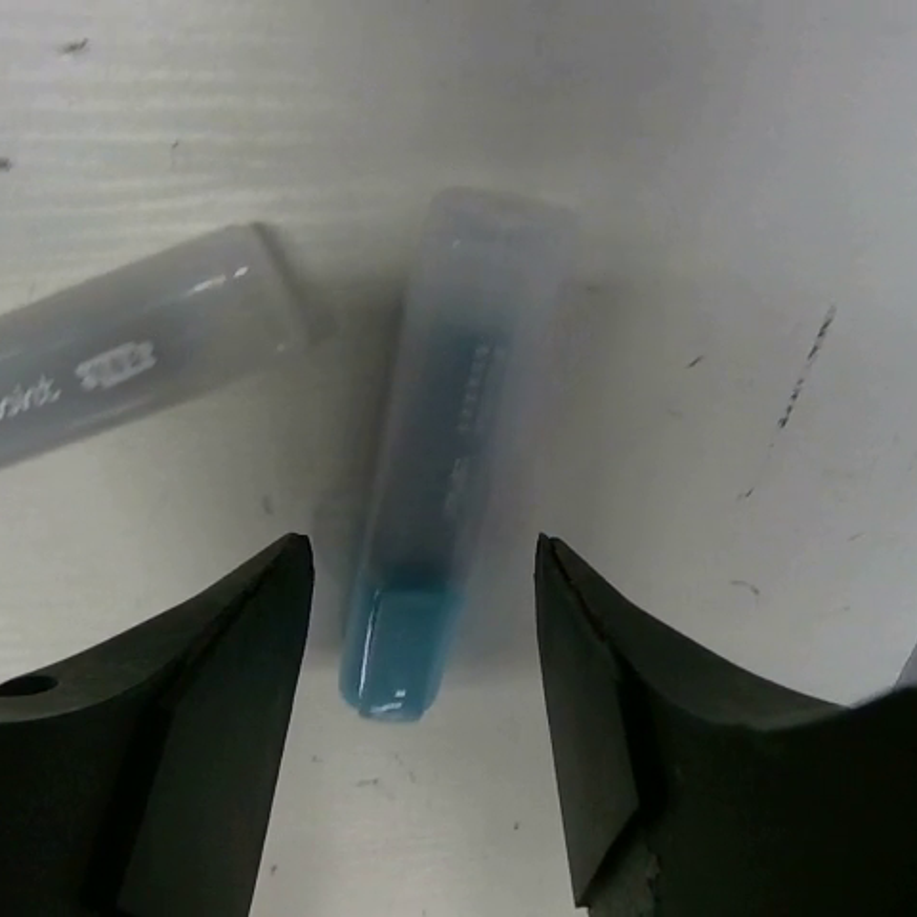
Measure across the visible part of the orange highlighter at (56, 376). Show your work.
Real size ~ 2.3 cm
Opposite edges: (29, 305), (79, 435)
Apparent size = sqrt((79 - 29)**2 + (435 - 305)**2) = 139 px
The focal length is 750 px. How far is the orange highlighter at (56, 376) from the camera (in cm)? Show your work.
Depth = focal length * real size / apparent size = 750 * 2.3 / 139 = 12.4 cm
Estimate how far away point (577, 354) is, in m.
0.139
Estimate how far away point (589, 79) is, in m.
0.111
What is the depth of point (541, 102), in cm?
11.3
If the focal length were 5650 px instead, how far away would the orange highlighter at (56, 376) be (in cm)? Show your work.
Depth = focal length * real size / apparent size = 5650 * 2.3 / 139 = 93.5 cm
